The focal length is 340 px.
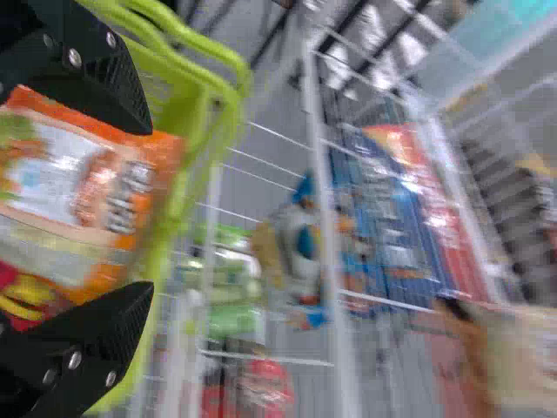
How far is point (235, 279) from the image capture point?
77.6cm

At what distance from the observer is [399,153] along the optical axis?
492mm

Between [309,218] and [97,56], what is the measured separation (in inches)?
16.19

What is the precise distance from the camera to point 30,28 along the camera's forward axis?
9.0 centimetres

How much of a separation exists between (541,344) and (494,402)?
0.188 feet

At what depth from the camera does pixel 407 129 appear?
1.753 feet

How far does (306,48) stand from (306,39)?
17mm

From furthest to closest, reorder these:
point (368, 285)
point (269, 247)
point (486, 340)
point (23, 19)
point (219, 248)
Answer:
point (219, 248), point (269, 247), point (368, 285), point (486, 340), point (23, 19)

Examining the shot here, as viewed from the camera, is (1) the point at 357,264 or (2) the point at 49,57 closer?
(2) the point at 49,57

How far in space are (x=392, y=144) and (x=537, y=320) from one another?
0.300 metres

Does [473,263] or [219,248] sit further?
[219,248]

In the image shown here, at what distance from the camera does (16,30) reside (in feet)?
0.291

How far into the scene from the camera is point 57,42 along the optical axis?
3.84 inches

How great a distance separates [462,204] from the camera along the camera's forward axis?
1.541ft

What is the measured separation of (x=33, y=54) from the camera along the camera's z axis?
90mm

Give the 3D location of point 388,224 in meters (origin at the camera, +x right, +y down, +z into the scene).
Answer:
(0.136, 0.022, 0.440)

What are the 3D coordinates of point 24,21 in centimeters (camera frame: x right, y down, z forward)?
(-6.8, -4.9, 9.0)
